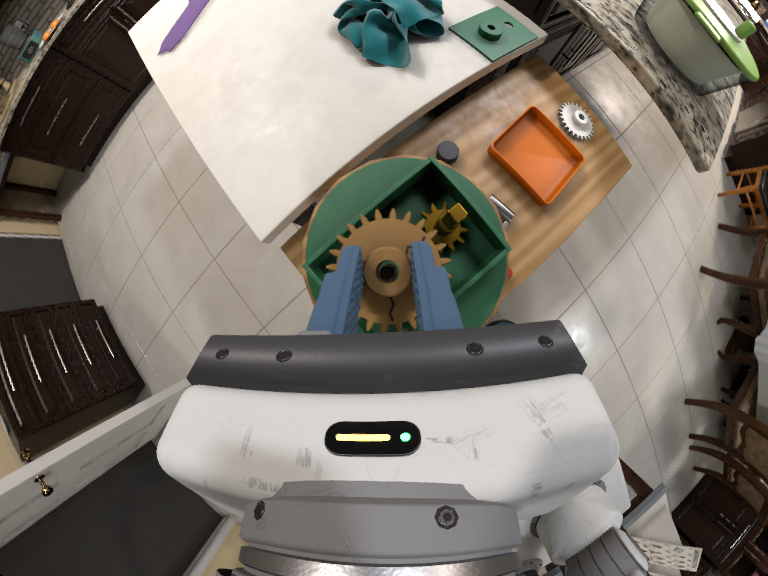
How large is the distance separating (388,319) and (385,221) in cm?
6.0

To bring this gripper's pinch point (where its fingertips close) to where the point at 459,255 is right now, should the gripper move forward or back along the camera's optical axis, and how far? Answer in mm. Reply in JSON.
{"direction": "forward", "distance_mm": 67}

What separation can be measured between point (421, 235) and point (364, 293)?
4.9cm

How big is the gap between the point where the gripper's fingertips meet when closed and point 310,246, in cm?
9.9

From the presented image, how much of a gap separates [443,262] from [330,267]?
0.226 feet

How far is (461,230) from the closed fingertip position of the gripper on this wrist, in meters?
0.09

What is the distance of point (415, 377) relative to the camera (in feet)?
0.21

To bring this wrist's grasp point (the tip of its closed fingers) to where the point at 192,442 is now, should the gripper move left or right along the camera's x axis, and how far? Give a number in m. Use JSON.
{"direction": "left", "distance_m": 0.045}

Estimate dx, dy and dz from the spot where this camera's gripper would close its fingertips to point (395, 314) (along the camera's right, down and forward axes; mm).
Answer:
(5, 33, 12)

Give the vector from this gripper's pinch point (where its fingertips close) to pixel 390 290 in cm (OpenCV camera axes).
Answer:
(0.2, 1.8, -0.3)

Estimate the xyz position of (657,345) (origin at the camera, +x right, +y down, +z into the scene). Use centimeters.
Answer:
(158.0, 33.2, 111.0)

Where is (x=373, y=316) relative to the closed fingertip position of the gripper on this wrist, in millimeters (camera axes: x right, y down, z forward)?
(-8, 34, 13)

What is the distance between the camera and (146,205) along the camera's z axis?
1.22 meters

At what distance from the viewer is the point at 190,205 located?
1205mm

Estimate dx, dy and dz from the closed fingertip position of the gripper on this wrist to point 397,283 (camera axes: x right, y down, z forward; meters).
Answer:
(0.006, 0.014, -0.004)

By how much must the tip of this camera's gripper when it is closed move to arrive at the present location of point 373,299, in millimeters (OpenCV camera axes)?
(-8, 24, 12)

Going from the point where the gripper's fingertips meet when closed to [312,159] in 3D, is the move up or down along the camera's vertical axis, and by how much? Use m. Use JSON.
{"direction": "up", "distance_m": 0.153}

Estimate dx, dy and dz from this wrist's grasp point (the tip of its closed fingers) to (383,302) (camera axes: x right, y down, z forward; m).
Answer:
(-0.002, 0.025, 0.012)

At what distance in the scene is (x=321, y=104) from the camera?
0.34 m

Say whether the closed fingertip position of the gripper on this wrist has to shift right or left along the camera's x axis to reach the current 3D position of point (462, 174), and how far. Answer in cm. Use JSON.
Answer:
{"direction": "right", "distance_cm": 6.7}
